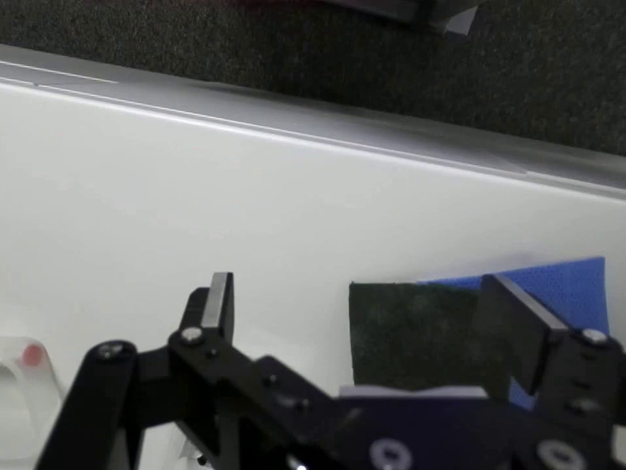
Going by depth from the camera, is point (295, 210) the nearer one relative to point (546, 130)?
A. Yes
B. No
A.
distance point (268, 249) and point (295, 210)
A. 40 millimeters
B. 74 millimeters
A.
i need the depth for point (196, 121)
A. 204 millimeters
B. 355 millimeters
B.
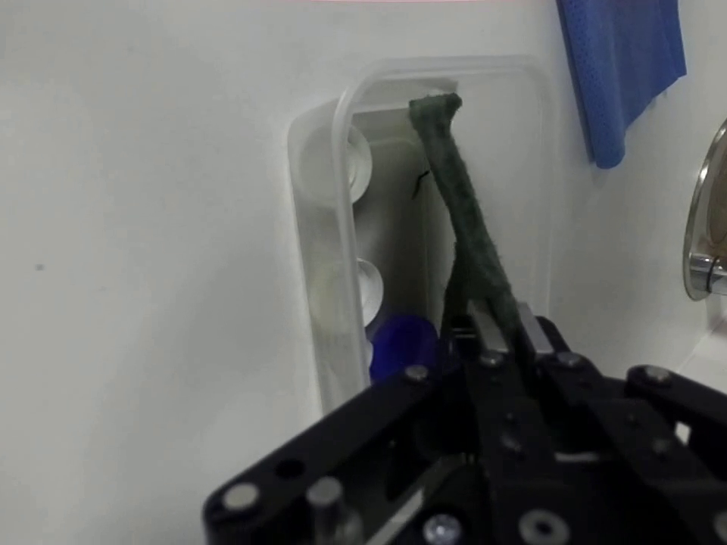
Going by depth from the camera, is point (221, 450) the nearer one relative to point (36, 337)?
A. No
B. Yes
A.
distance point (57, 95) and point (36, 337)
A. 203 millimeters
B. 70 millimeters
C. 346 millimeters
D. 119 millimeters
B.
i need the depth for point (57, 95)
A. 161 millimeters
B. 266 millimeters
A.
